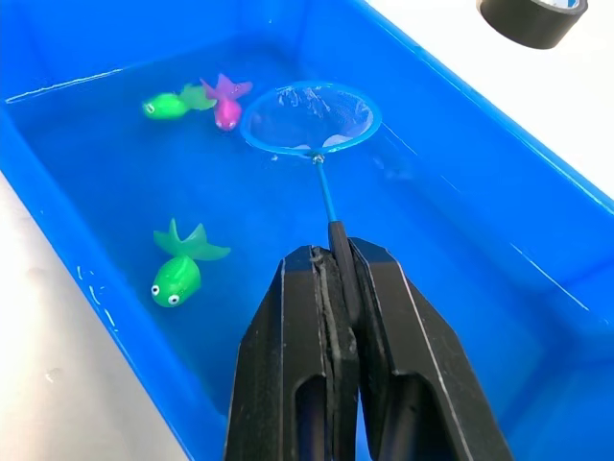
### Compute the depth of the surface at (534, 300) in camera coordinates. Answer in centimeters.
19.7

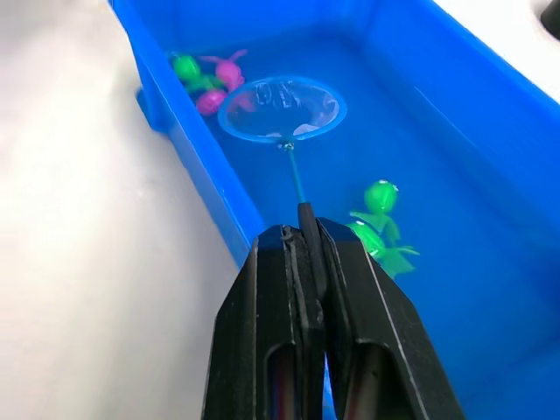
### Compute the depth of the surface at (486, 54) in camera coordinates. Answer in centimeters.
20.8

